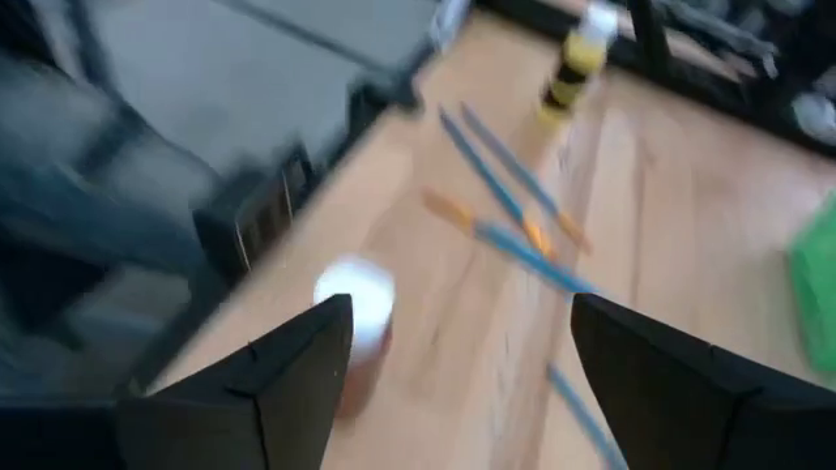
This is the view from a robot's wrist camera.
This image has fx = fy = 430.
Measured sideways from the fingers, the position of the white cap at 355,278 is 33 millimeters left.
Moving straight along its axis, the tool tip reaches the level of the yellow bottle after 287 millimeters.
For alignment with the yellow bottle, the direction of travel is right.
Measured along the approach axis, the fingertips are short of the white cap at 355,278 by 40 millimeters.
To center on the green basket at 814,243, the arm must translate right.
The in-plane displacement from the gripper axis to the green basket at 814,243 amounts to 301 millimeters right and 66 millimeters down.
